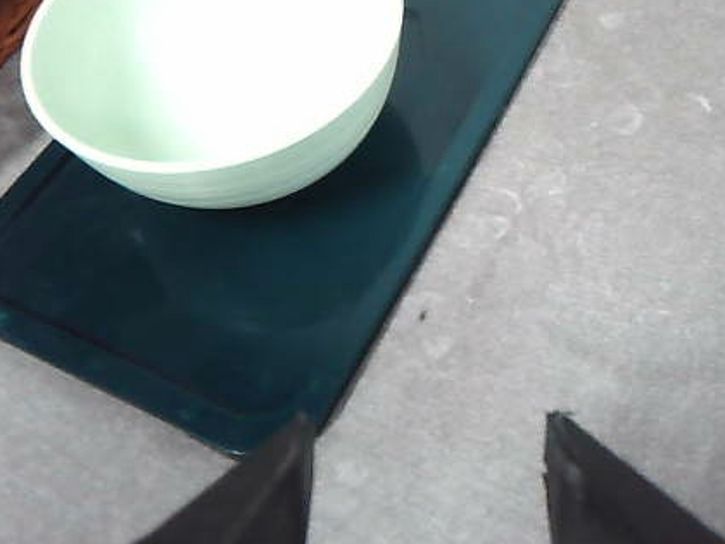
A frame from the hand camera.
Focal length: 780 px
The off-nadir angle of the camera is 30 degrees.
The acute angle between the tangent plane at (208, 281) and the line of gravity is 89 degrees.
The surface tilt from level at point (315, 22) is 51 degrees.
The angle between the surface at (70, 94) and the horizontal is 66 degrees.
